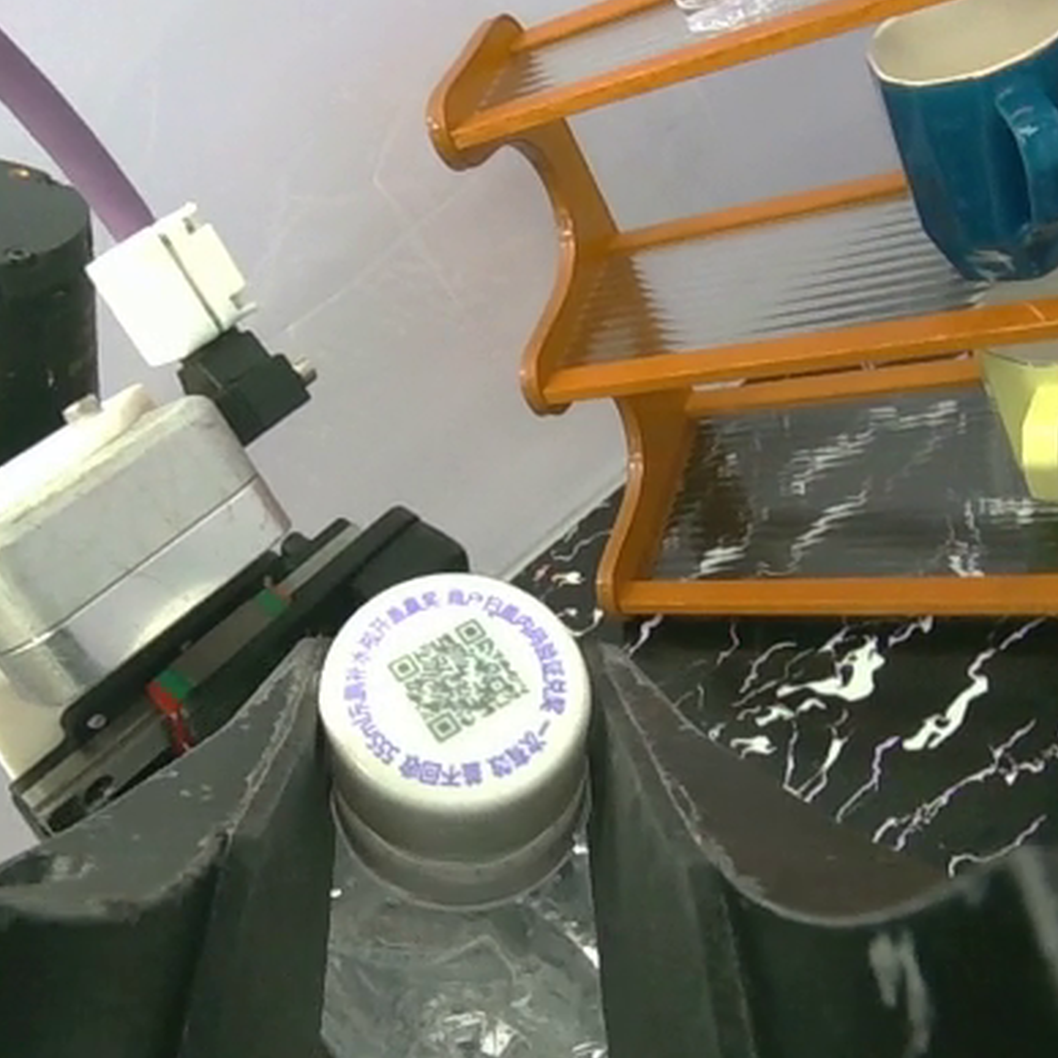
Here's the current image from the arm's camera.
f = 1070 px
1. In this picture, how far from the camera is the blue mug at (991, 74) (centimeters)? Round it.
39 centimeters.
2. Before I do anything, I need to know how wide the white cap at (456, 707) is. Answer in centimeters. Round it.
3 centimeters.
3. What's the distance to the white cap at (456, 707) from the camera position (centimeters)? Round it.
11 centimeters.
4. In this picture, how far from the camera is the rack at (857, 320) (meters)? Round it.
0.50 meters.
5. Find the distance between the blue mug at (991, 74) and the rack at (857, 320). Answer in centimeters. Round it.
14 centimeters.
